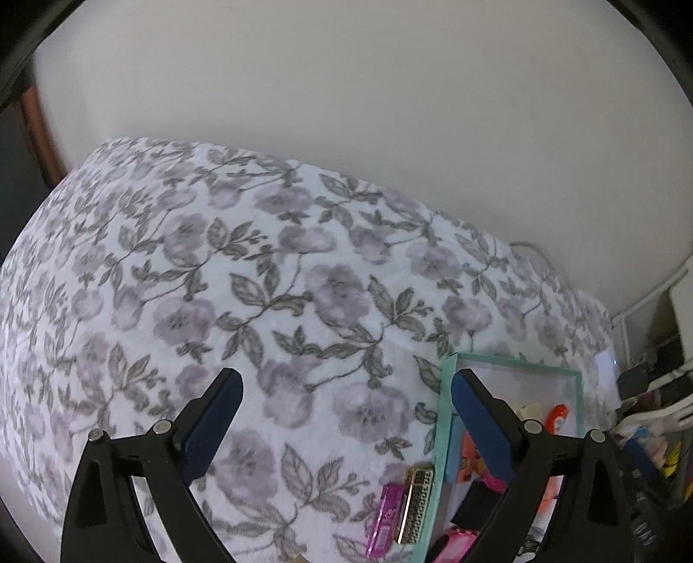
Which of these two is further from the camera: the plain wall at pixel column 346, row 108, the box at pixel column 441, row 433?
plain wall

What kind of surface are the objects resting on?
They are resting on a white fabric with a grey and purple floral pattern.

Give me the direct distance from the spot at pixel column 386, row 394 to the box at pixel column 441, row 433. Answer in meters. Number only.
0.066

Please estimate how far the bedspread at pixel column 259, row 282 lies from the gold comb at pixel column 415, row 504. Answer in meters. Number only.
0.268

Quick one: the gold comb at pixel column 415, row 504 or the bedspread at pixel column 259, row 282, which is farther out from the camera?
bedspread

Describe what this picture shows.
An open black gripper with blue pads hovers over a floral-patterned fabric, where an open box of assorted small items sits beside a magenta object and a gold-and-black one, with a plain wall behind.

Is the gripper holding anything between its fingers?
No, the gripper is open and holds nothing.

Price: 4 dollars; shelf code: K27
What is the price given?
The price is 4 dollars.

